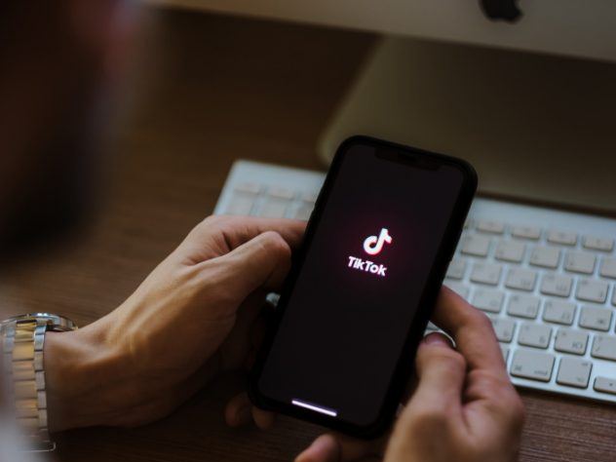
Q1. Would you mind estimating how wide the black smartphone near (364, 286) is?
A1. around 6.7 cm

Q2. How long is the keyboard key near (532, 365)?
A2. around 2.0 cm

Q3. Which object lies further away from the lens, the keyboard key near (532, 365) or the monitor stand?
A3. the monitor stand

